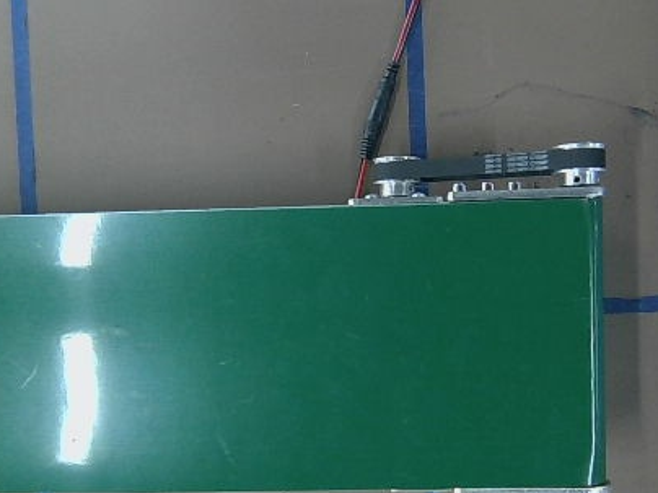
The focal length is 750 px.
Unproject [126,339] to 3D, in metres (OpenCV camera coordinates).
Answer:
(-0.108, 0.050, 0.405)

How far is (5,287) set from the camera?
0.413 meters

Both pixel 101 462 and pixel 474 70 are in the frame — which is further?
pixel 474 70

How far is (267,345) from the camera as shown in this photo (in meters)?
0.397

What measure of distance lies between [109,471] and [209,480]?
5.4 centimetres

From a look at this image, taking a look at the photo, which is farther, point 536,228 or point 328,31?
point 328,31

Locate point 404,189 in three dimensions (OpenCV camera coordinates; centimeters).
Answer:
(4.1, -3.1, 41.1)

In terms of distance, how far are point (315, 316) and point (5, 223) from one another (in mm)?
172

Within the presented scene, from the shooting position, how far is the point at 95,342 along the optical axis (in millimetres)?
407

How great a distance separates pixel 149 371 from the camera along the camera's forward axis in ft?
1.323

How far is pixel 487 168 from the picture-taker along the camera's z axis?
0.396 m

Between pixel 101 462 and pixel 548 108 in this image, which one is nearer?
pixel 101 462

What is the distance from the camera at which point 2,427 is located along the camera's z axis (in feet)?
1.345

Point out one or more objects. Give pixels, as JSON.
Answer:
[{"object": "red wire", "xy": [412, 13]}]

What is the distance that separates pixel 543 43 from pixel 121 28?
0.255 m

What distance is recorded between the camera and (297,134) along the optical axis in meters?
0.465

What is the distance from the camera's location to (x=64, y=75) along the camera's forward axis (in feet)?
1.576

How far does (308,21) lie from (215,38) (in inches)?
2.25
